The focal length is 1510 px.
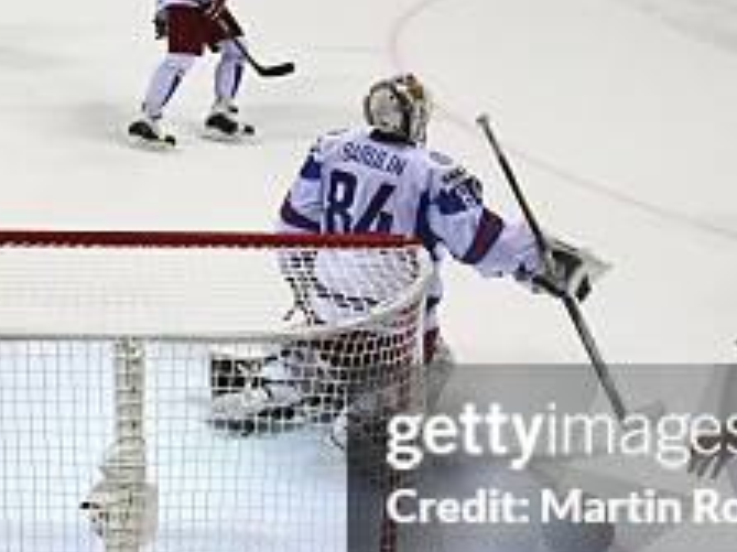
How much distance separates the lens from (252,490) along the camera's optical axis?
424 cm

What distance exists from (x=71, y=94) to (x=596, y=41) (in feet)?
11.7

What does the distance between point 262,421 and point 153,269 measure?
146 centimetres

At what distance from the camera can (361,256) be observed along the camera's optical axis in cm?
367

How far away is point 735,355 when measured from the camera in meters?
5.65

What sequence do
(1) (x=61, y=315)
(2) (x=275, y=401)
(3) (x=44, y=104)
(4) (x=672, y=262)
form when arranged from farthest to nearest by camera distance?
(3) (x=44, y=104), (4) (x=672, y=262), (1) (x=61, y=315), (2) (x=275, y=401)

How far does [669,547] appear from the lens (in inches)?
170

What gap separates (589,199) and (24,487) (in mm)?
3787

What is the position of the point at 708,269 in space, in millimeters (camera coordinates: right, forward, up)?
(1360, 6373, 29)

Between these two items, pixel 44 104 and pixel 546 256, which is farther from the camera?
pixel 44 104

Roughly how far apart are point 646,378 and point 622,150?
271 cm

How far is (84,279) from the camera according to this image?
5178mm

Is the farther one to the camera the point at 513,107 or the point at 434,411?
the point at 513,107

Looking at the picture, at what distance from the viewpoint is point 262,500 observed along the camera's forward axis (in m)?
4.19

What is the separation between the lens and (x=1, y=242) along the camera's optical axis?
320 centimetres

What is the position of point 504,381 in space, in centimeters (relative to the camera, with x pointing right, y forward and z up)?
(45, 526, -36)

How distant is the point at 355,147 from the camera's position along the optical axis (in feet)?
13.9

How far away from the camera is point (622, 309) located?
19.3ft

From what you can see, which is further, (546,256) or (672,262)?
(672,262)

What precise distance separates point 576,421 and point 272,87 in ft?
16.0

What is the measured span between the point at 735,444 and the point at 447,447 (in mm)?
637

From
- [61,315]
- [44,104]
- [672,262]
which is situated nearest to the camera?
[61,315]

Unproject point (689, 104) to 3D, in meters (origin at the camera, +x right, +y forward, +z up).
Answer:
(1.76, 8.71, 0.96)
